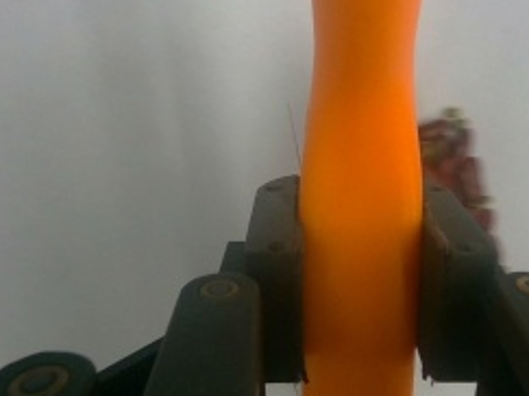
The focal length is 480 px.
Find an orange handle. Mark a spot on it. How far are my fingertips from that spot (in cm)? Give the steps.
Where the fingertips would meet: at (352, 249), depth ≈ 11.2 cm
Orange handle: at (362, 162), depth ≈ 7.6 cm
Ahead = object depth − fingertip depth = 7.6 − 11.2 = -3.6 cm
Right of the fingertips ≈ -0.1 cm
Down from the fingertips ≈ -1.6 cm
Straight-line distance = √(ahead² + right² + down²) = √((-3.6)² + (-0.1)² + (-1.6)²) = 3.9 cm
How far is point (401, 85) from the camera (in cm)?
7.6
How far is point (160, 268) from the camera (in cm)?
17.4
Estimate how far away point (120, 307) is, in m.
0.174
